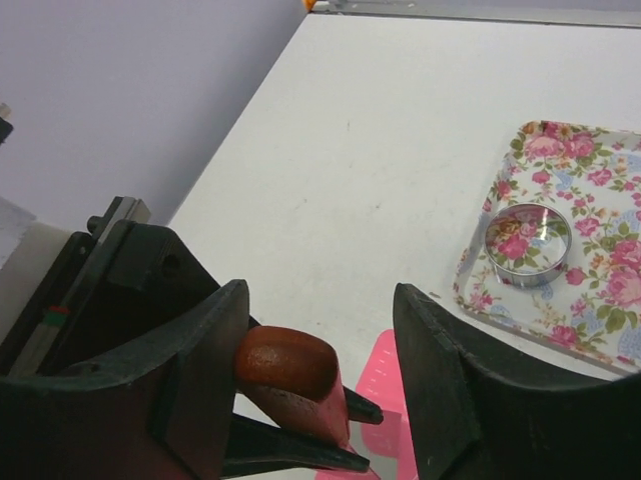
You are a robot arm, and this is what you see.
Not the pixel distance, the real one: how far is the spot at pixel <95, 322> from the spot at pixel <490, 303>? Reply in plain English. They're about 34.5 cm apart.
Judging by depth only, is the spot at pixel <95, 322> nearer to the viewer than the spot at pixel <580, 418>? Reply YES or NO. NO
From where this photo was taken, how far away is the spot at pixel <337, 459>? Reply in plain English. The camera is 16.4 cm from the spot at pixel <337, 459>.
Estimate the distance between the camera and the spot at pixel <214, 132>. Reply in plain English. I'd say 69.8 cm.
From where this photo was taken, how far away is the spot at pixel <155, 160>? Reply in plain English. Approximately 63.3 cm.
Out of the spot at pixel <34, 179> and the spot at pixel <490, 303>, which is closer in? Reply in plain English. The spot at pixel <490, 303> is closest.
